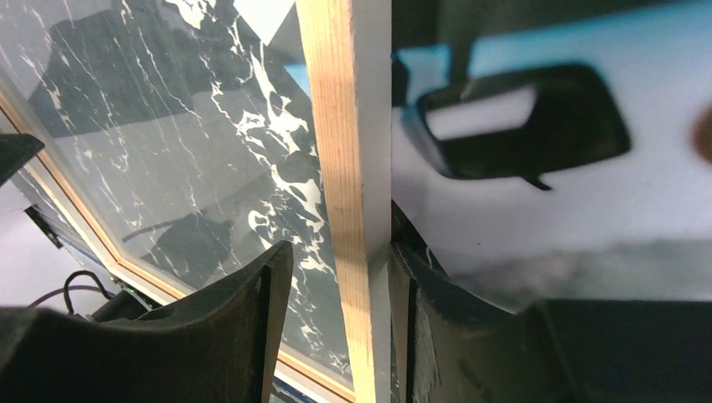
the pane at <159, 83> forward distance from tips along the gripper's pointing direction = 0.073 m.
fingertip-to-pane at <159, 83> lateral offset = Left 0.085 m.
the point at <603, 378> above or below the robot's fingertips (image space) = Below.
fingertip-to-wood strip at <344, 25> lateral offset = Right 0.005 m.
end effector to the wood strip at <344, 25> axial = 0.008 m.
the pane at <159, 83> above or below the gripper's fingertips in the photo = Above.
